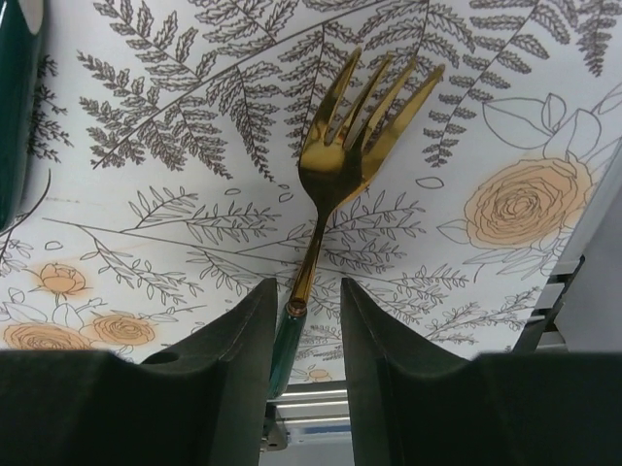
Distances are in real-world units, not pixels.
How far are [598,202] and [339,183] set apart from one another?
11.1 centimetres

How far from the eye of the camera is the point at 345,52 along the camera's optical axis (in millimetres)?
92

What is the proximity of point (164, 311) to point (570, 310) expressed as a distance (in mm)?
210

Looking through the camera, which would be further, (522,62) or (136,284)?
(136,284)

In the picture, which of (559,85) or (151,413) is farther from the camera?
(559,85)

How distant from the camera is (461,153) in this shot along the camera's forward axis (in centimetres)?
11.4

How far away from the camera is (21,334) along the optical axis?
0.175m

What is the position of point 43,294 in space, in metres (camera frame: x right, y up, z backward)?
(-0.110, -0.024, -0.155)

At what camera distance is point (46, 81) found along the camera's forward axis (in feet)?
0.310

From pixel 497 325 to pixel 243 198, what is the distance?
0.139 metres

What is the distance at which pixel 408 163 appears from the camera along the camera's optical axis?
0.116 meters

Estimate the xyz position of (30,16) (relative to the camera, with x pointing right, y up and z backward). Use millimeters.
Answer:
(-58, 45, -78)

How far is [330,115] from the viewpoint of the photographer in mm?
103

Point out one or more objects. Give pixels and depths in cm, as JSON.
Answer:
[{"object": "green handle", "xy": [287, 347], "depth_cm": 16.8}]

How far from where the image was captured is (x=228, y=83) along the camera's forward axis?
0.317 ft

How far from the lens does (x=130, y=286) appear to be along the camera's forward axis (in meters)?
0.153

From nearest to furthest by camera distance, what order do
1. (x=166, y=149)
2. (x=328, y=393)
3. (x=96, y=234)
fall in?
(x=166, y=149)
(x=96, y=234)
(x=328, y=393)

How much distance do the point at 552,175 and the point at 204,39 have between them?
110 millimetres
